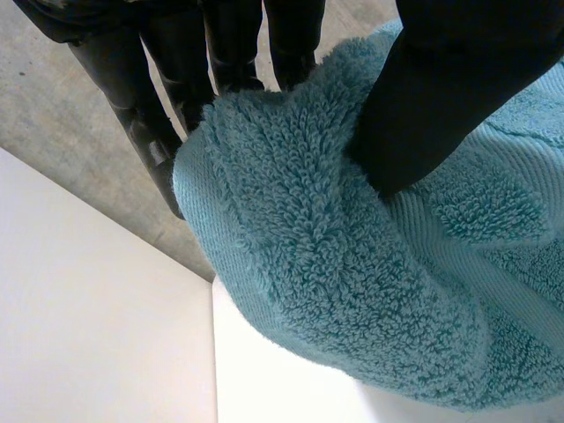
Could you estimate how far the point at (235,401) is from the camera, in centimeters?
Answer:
Roughly 40.0 cm.
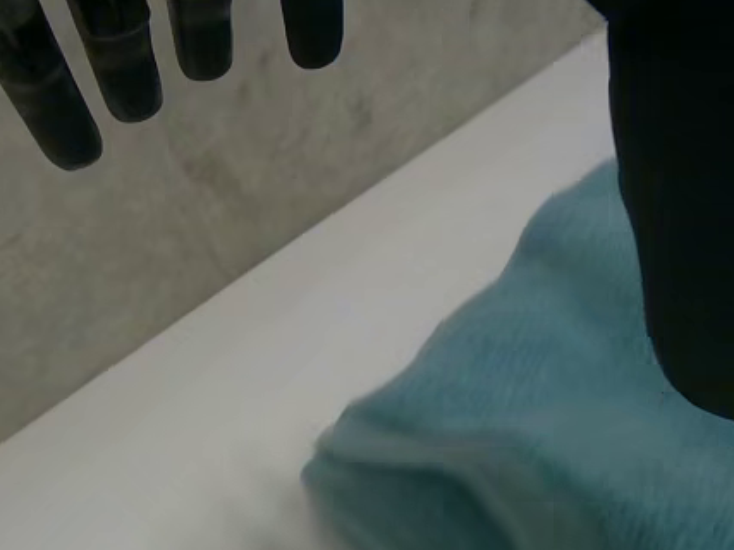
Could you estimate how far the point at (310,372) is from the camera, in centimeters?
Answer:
Roughly 45.2 cm.
